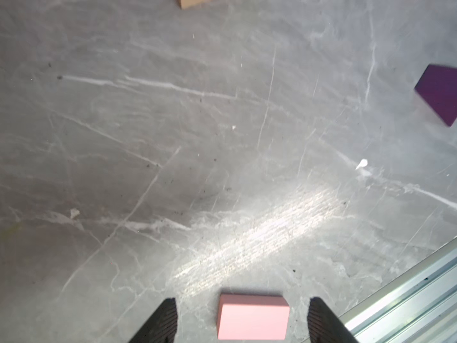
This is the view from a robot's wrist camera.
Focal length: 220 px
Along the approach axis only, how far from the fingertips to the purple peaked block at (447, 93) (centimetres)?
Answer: 14.7 centimetres
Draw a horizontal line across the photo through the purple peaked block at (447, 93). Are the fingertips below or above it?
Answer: below
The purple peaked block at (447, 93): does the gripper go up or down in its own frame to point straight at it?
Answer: up
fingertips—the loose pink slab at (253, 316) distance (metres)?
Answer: 0.103 metres
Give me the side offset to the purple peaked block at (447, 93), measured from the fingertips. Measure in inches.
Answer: right 7.4 inches
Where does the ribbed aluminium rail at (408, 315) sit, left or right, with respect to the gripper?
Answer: right
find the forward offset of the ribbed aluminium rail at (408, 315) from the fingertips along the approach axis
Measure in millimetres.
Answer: 89 millimetres
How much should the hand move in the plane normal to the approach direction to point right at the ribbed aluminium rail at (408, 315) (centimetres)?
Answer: right 18.5 centimetres / down 13.5 centimetres
